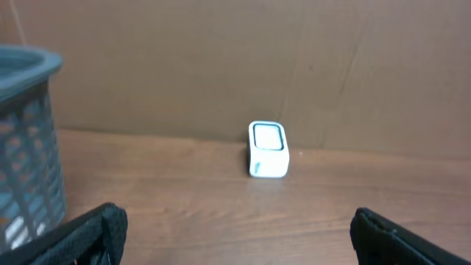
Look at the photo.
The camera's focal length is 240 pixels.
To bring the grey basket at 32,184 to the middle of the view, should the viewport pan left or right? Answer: left
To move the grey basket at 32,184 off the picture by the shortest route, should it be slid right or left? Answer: left
